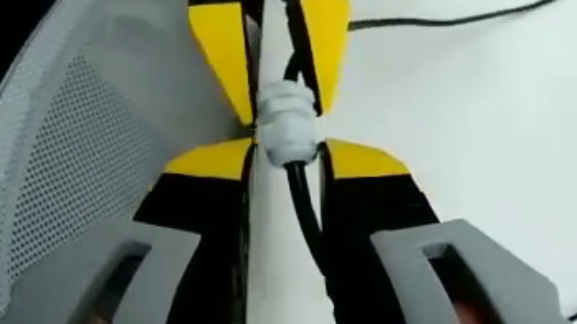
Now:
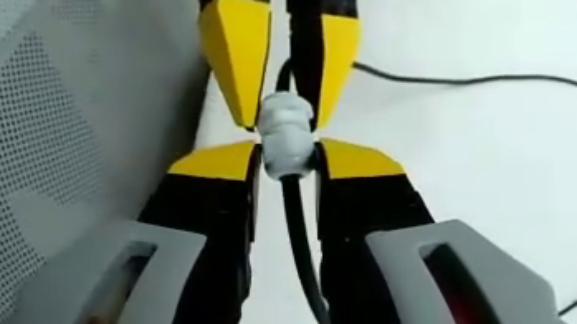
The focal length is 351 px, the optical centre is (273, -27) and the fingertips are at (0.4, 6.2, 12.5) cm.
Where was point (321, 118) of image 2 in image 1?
[324, 100]
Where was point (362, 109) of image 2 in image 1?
[416, 63]
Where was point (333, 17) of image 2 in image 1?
out of view
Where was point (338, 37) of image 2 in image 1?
[321, 13]
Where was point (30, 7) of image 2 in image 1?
[61, 49]
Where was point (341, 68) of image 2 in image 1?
[334, 44]
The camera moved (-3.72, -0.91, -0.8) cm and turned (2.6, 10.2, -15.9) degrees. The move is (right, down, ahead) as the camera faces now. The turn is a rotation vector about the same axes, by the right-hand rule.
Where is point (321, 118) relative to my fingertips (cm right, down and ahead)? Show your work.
Match in image 1: (324, 100)
Lens distortion: small
With the camera's turn undone = (324, 100) rotated by (-2.6, -10.2, 15.9) degrees = (223, 119)
Parallax in x = 223 - 321 = -98 px
Pixels from centre = 223 - 273 = -50 px
Depth = (focal length · move right - pixels from centre · move ahead) / parallax = (351 · (-3.72) - (-50) · (-0.8)) / (-98) = (-1305.72 - 40) / (-98) = -1345.72 / (-98) = 13.7 cm
Right of the camera ≈ 2.0 cm
Down from the camera ≈ 6.1 cm
From the fingertips = (right, down, depth) - fingertips = (2.0, 6.1, 13.7) - (0.4, 6.2, 12.5) = (1.6, -0.1, 1.2) cm
Between the fingers? maybe
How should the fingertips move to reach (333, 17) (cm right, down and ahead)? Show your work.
Match in image 1: out of view, so can't triangulate
Estimated depth ≈ 15.0 cm
Right of the camera = (x - centre x) · depth / focal length = (333 - 273) · 15.0 / 351 = 2.6 cm
Down from the camera = (y - centre y) · depth / focal length = (17 - (-27)) · 15.0 / 351 = 1.9 cm
From the fingertips = (right, down, depth) - fingertips = (2.6, 1.9, 15.0) - (0.4, 6.2, 12.5) = (2.2, -4.3, 2.5) cm
Between the fingers? no
